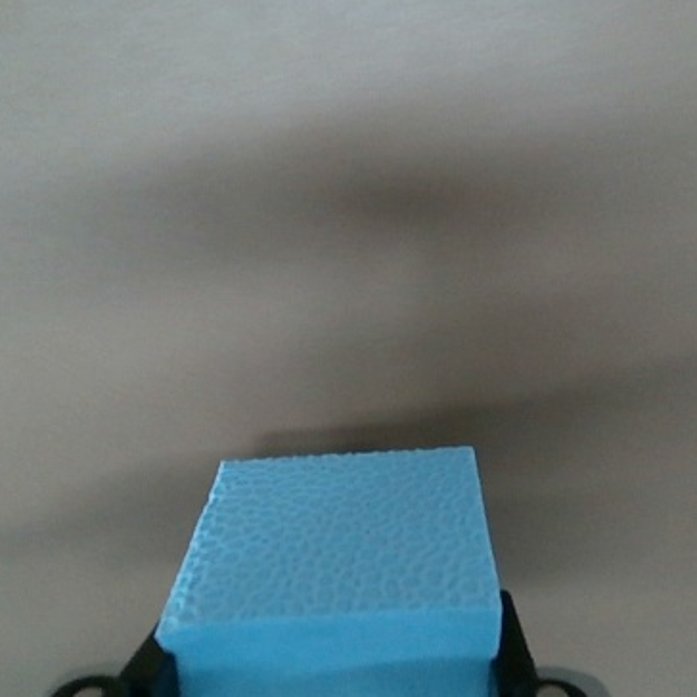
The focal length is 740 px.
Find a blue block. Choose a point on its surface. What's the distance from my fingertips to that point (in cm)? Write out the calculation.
Where the fingertips would meet: at (344, 624), depth ≈ 16.4 cm
Blue block: at (332, 621), depth ≈ 12.1 cm
Forward = object depth - fingertip depth = 12.1 - 16.4 = -4.3 cm
Right of the fingertips ≈ 0.1 cm
Down from the fingertips ≈ -1.7 cm
Straight-line distance = sqrt(forward^2 + right^2 + down^2) = sqrt((-4.3)^2 + 0.1^2 + (-1.7)^2) = 4.6 cm
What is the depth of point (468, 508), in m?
0.150
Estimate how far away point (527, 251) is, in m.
0.186
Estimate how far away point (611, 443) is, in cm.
20.5
